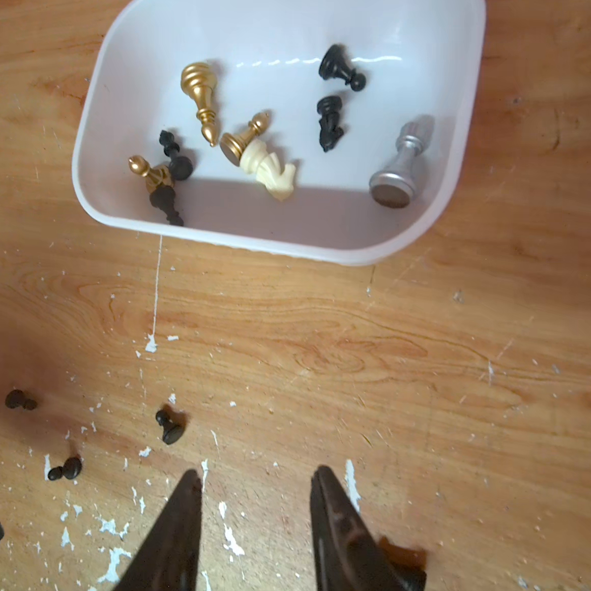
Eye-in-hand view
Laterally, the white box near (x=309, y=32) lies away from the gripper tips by 3.4 centimetres to the right.
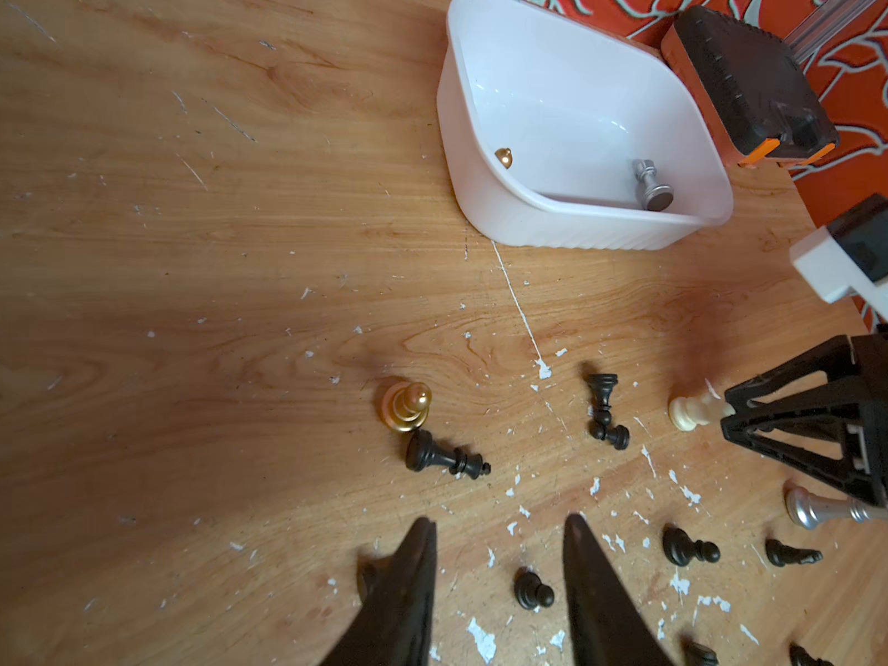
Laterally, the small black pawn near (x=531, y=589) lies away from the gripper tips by 1.7 centimetres to the right.
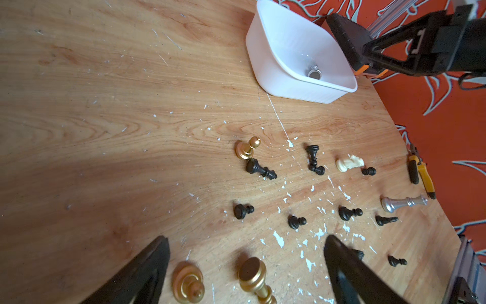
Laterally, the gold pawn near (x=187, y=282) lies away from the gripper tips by 4.8 centimetres to the left.
